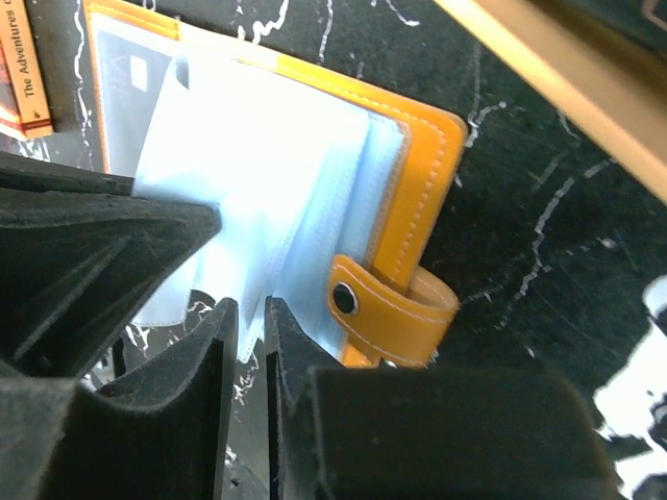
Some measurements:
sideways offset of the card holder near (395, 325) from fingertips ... 1.6 in to the right
